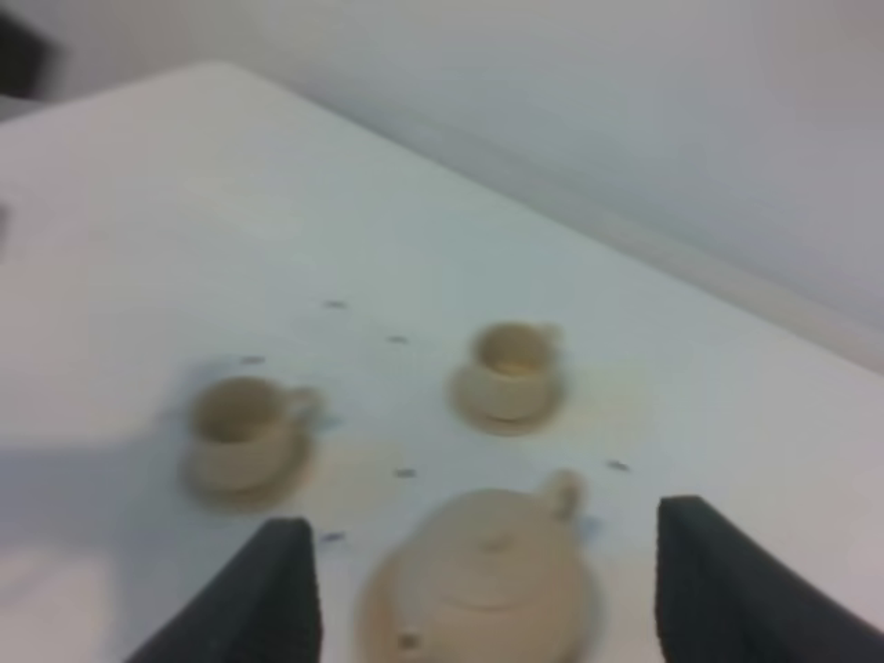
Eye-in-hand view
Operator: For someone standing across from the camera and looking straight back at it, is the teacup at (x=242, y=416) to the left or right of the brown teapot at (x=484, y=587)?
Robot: right
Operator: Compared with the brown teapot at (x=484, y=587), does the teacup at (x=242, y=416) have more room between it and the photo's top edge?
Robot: no
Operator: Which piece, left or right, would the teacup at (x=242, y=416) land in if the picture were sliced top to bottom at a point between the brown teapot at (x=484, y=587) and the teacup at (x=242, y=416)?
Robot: left
